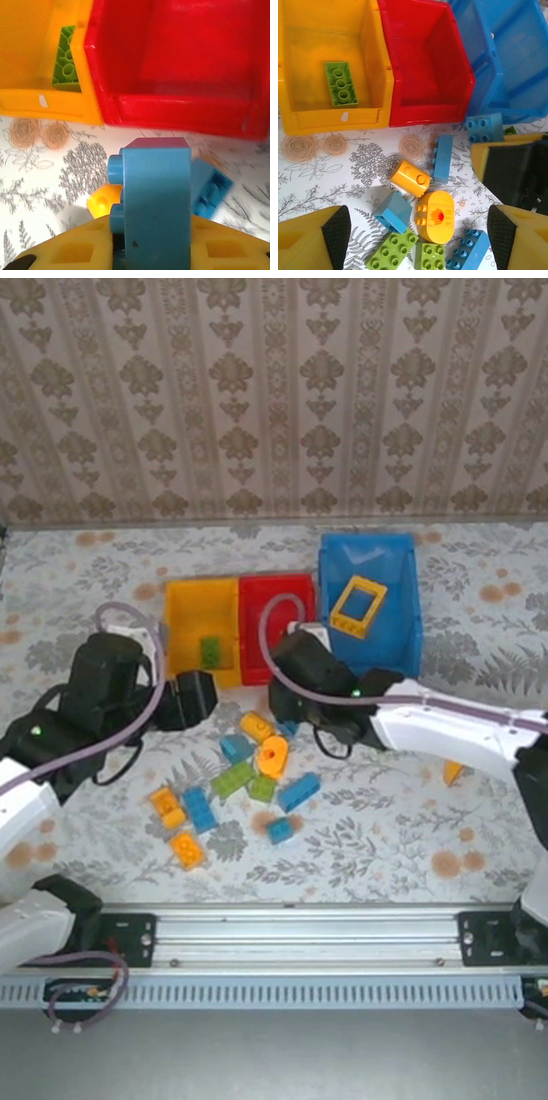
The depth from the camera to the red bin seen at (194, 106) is 0.157 metres.
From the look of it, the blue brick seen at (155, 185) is 0.064 metres from the camera.
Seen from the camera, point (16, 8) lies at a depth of 0.236 metres.
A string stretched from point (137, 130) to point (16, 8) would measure 0.170 metres.
